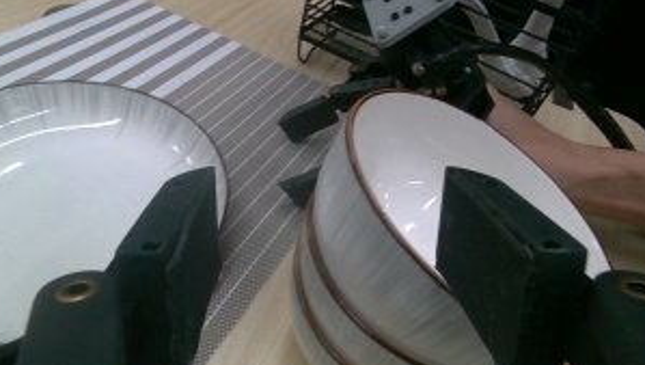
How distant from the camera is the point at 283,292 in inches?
10.42

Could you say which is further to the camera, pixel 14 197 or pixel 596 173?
pixel 596 173

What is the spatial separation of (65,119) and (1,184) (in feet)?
0.191

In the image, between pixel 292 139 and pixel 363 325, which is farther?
pixel 292 139

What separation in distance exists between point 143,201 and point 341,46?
22.5cm

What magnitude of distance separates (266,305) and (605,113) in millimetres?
249

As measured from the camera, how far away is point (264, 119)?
0.364m

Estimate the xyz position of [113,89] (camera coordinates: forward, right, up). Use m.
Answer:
(0.300, -0.140, 0.062)

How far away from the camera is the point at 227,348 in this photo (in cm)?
23.4

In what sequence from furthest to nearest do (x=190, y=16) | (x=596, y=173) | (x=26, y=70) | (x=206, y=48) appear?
1. (x=190, y=16)
2. (x=206, y=48)
3. (x=26, y=70)
4. (x=596, y=173)

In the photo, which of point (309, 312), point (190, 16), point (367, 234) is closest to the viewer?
point (367, 234)

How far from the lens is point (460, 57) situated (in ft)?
0.801

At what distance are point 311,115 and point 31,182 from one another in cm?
18.8

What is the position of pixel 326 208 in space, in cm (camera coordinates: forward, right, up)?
(16.5, 0.1, -0.9)

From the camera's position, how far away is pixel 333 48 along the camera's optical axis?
15.95 inches

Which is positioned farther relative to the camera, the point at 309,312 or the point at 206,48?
the point at 206,48

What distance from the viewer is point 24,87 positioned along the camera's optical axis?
0.280 meters

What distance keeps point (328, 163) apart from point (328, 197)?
0.045 ft

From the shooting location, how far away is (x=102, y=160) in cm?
28.8

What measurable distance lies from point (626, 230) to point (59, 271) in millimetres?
395

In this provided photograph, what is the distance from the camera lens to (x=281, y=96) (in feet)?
1.280

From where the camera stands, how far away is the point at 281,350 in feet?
0.791

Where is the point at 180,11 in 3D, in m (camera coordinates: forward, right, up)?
(0.449, -0.141, 0.169)
